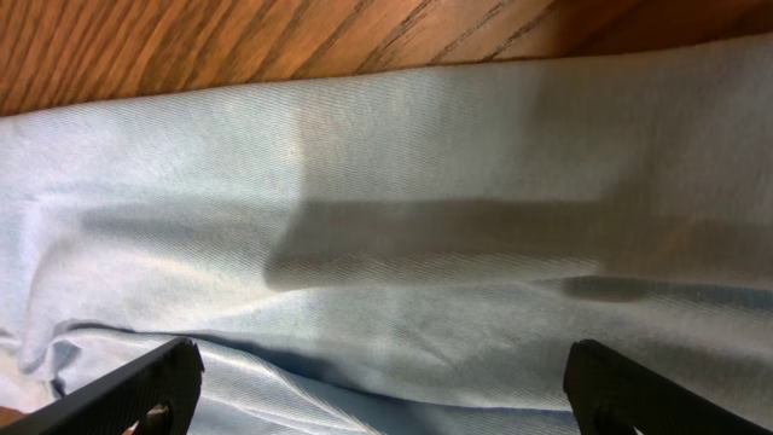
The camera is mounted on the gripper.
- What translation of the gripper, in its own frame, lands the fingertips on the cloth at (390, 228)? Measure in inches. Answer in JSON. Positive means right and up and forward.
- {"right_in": 0.1, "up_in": 0.7, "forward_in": 1.4}
